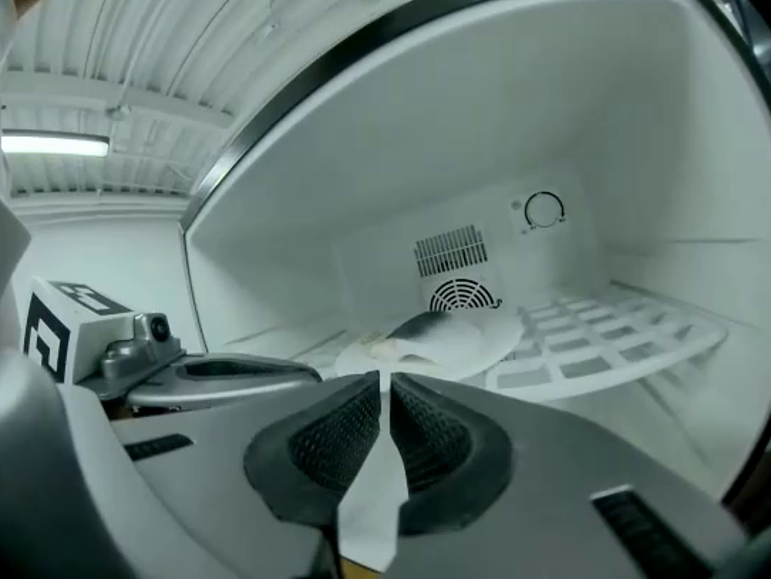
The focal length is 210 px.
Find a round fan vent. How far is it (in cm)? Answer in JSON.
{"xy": [464, 299], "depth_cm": 26.5}
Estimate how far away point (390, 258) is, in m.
0.310
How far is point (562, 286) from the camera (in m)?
0.214
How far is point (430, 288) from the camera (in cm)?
28.7
